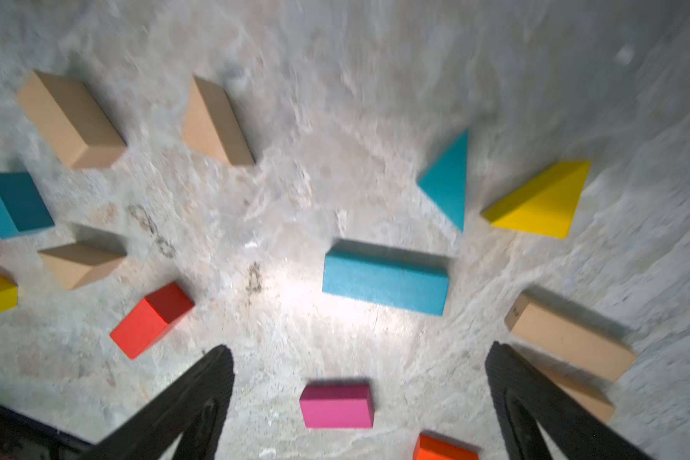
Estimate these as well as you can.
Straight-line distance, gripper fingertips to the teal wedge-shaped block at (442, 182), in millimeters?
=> 111
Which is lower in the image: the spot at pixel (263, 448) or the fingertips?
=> the spot at pixel (263, 448)
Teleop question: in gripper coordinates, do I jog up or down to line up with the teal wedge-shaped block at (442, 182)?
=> up
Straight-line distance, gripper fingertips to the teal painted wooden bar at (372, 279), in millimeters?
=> 96
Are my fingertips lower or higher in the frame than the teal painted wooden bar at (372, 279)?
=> lower
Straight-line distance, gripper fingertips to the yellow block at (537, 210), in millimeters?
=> 132
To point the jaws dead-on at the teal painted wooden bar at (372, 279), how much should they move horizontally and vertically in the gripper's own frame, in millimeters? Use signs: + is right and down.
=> [10, 27]
